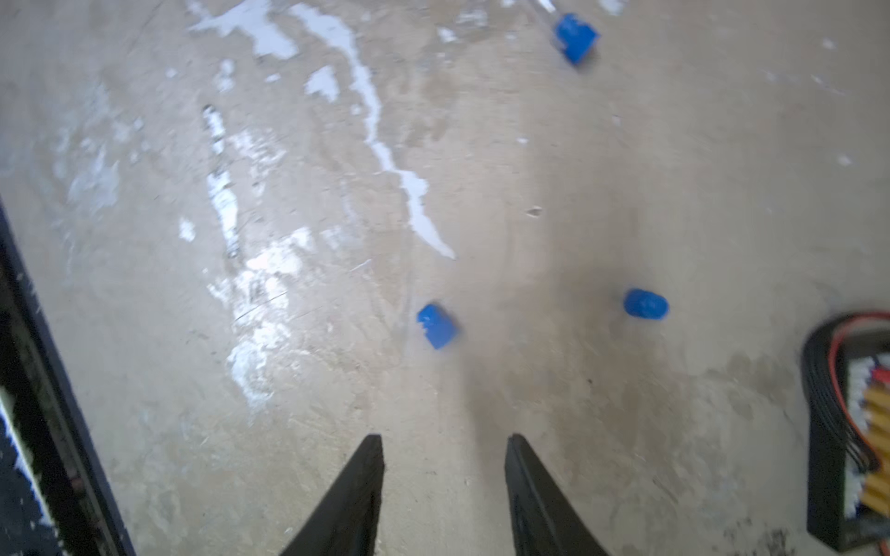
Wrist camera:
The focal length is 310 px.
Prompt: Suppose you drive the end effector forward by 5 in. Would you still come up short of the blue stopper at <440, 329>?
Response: no

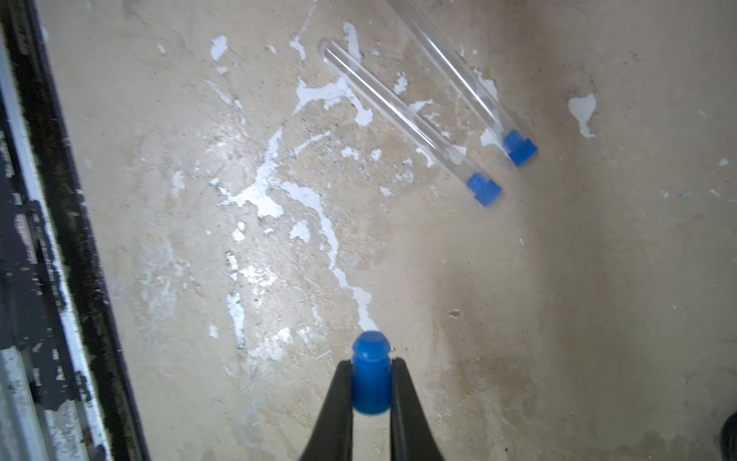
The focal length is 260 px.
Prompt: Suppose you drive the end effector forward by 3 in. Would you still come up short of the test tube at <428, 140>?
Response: yes

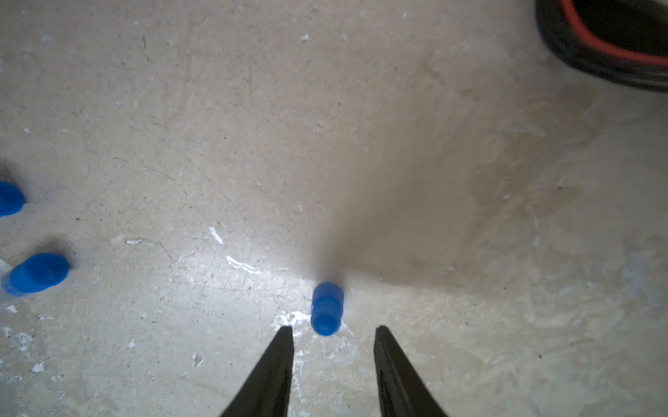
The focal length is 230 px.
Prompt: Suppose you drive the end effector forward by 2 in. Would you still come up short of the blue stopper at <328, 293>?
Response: no

